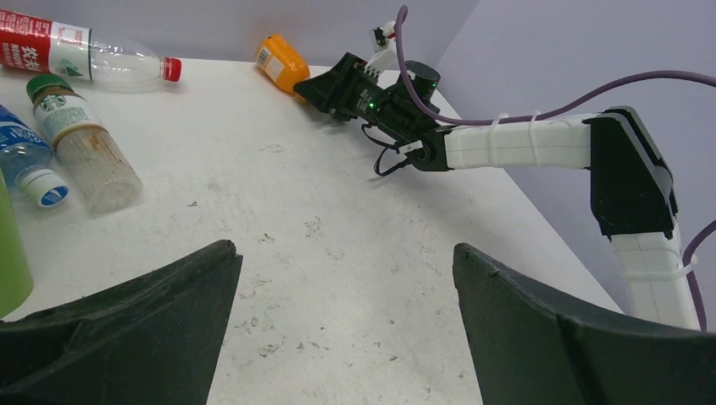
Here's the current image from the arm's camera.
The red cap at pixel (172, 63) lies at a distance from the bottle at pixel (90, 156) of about 20.0 cm.
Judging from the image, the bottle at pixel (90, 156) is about 17.3 cm long.
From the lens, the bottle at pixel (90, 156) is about 36.3 cm away.
